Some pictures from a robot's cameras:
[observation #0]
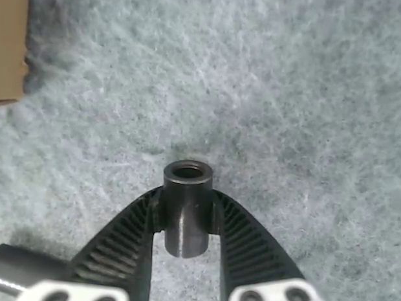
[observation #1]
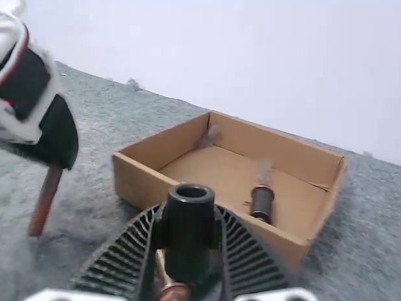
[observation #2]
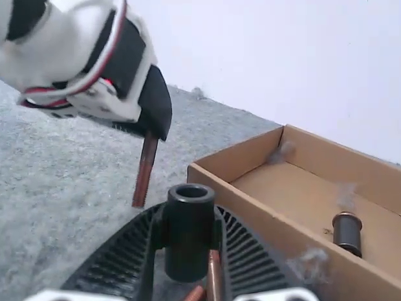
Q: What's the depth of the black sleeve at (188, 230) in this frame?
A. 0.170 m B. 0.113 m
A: B
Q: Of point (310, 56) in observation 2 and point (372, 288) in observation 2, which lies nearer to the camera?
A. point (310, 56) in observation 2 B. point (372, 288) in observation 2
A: B
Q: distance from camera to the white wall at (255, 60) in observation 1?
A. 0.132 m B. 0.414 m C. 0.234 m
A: B
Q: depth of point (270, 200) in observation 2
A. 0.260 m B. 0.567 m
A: A
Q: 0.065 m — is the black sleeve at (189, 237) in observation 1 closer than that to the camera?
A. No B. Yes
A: A
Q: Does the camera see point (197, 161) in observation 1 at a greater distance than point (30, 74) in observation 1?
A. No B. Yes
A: B
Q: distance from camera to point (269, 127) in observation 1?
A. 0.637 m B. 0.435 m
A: B
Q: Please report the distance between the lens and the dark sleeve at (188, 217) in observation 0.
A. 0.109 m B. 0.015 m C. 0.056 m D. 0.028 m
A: A
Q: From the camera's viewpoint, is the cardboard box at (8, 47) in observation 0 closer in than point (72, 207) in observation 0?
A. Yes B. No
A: A
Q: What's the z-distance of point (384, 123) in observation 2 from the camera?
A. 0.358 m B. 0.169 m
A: A
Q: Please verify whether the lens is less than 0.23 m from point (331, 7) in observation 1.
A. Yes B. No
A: B
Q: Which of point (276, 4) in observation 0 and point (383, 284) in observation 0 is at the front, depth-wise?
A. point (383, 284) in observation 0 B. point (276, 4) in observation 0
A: B
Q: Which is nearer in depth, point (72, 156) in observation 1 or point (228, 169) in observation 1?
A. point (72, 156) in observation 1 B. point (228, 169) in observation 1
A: A
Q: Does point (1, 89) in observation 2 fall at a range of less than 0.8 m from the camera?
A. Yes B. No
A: A
